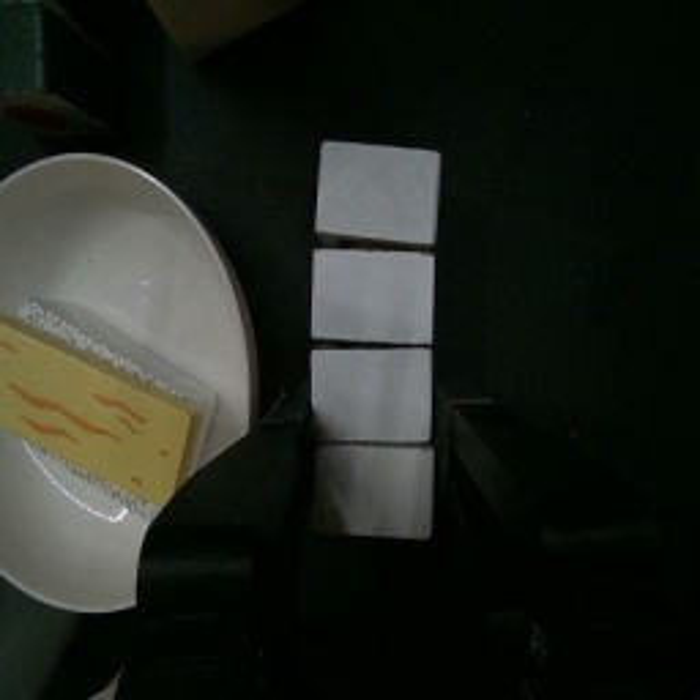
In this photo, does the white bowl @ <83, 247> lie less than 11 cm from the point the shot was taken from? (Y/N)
N.

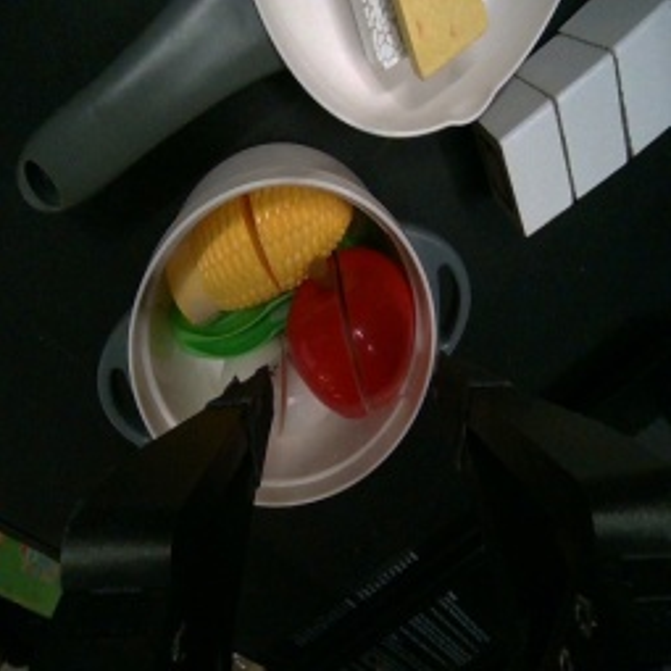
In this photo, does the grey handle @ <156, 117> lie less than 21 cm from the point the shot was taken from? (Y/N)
Y.

